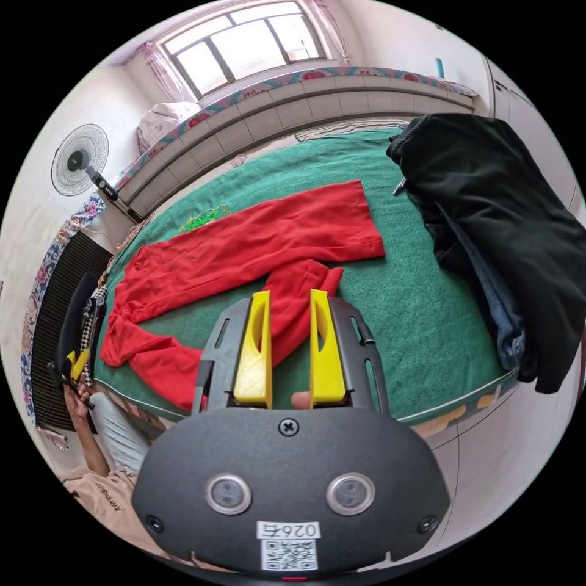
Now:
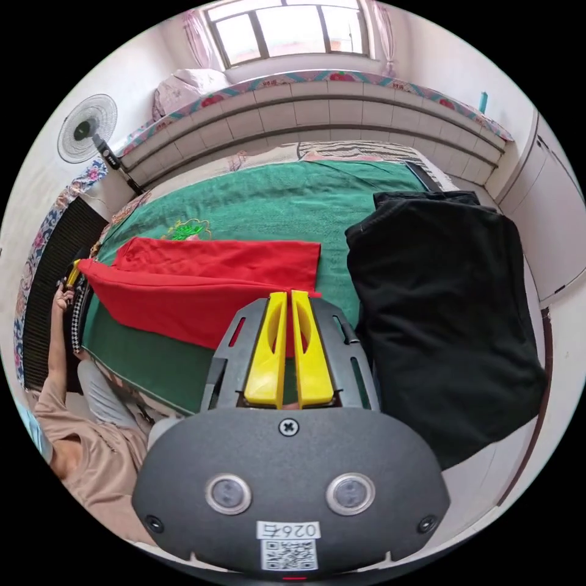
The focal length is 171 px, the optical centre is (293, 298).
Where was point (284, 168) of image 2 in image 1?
[291, 148]
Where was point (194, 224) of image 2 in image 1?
[208, 213]
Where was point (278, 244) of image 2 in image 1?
[315, 190]
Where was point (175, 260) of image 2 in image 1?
[192, 248]
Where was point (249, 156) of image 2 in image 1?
[250, 154]
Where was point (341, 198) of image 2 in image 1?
[358, 155]
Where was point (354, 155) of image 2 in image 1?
[352, 130]
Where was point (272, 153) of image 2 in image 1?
[272, 146]
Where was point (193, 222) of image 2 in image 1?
[207, 212]
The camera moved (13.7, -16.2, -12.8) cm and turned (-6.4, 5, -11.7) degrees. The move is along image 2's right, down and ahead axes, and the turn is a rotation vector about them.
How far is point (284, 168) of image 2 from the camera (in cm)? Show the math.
In image 1: (291, 148)
Lens distortion: too large to triangulate
Depth ≈ 69.7 cm
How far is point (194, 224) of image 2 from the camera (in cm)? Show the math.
In image 1: (208, 213)
Lens distortion: too large to triangulate
Depth ≈ 69.0 cm
